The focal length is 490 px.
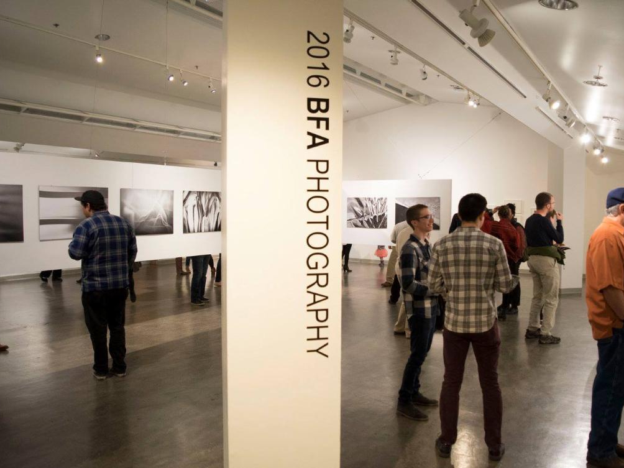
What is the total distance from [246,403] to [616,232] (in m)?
2.54

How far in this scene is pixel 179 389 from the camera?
15.5 ft

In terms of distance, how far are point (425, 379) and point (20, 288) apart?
9062 millimetres

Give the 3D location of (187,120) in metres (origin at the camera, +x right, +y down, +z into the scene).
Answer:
(-3.22, -2.94, 12.63)

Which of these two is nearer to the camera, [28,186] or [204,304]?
[28,186]

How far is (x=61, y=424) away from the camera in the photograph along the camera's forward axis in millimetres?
4015

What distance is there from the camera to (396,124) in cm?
1501

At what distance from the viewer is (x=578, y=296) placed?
968cm

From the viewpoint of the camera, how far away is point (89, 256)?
16.0 ft

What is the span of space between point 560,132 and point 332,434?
863cm

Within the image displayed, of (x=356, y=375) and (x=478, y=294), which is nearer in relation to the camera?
(x=478, y=294)

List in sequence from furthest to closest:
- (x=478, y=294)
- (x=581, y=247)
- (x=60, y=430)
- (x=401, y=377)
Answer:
(x=581, y=247), (x=401, y=377), (x=60, y=430), (x=478, y=294)

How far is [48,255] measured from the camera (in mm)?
6842

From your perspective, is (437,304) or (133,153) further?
(133,153)

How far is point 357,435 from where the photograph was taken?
376cm

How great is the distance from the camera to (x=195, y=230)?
28.9 feet

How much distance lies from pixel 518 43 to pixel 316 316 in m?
3.79

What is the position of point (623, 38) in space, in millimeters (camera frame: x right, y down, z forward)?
(2429, -1528, 3746)

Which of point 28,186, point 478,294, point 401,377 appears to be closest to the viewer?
point 478,294

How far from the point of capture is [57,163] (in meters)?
6.88

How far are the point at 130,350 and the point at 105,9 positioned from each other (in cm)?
494

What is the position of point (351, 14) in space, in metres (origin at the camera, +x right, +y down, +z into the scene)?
(0.35, -1.93, 4.26)

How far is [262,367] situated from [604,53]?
13.3 feet
